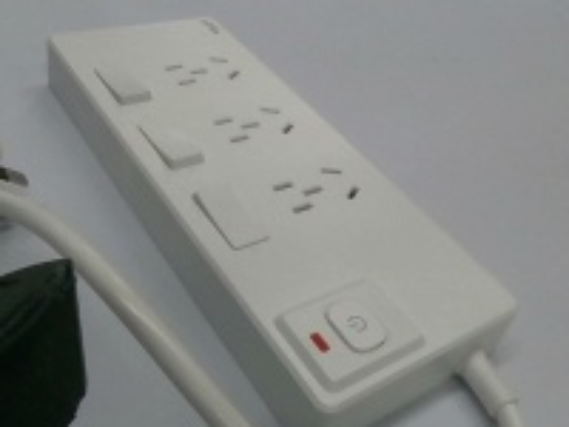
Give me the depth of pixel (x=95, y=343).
192 mm
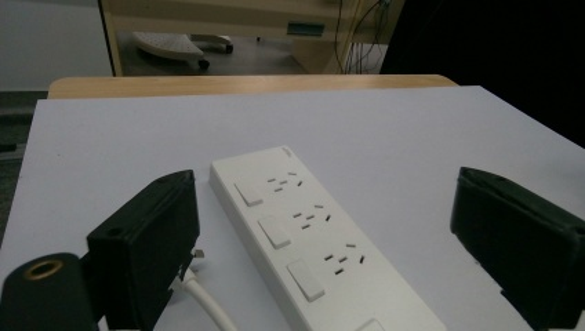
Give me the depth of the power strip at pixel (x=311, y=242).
232 mm
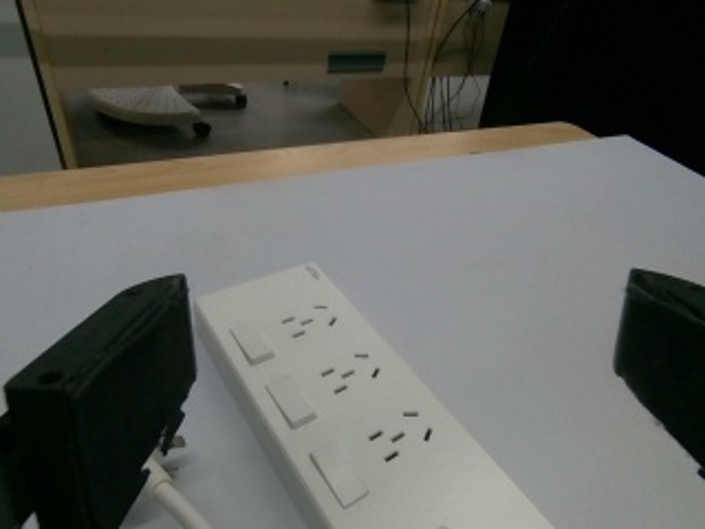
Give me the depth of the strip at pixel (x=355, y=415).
242 mm
